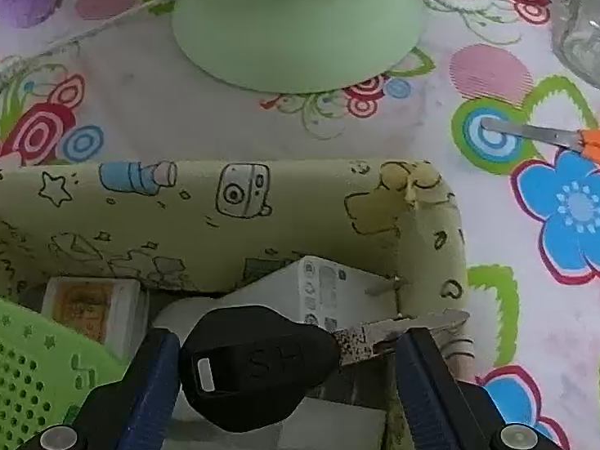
(1) Would a robot that picked up the box near <180, 227> and carried it to the black key need to move it farther from the camera or closer to the camera?
Solution: Closer.
(2) Is the black key less than 14 millimeters wide?
Solution: No.
(3) To be placed on the box near <180, 227>, does the black key have to go down or up in the frame?
Solution: Up.
(4) Should the box near <180, 227> be slid right or left to be centred horizontally, assuming the camera doesn't move?
Solution: Right.
